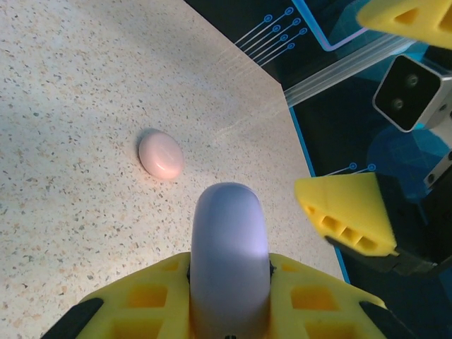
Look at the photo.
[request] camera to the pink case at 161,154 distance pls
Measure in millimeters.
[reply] 261
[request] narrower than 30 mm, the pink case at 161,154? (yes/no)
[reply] No
